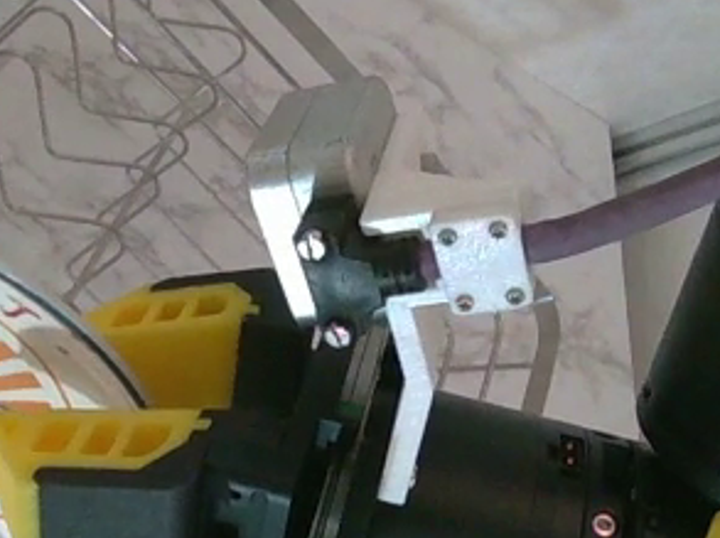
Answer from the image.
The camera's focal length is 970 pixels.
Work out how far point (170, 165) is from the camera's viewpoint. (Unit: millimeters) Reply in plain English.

Somewhere near 486 millimetres.

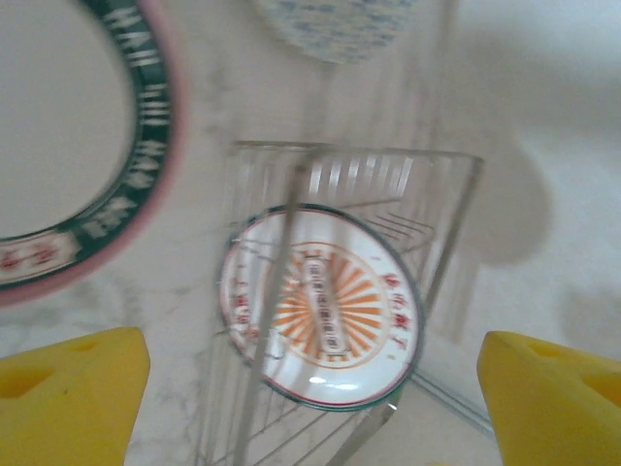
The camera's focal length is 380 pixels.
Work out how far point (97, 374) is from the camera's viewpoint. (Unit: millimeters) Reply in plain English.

Somewhere near 75 millimetres.

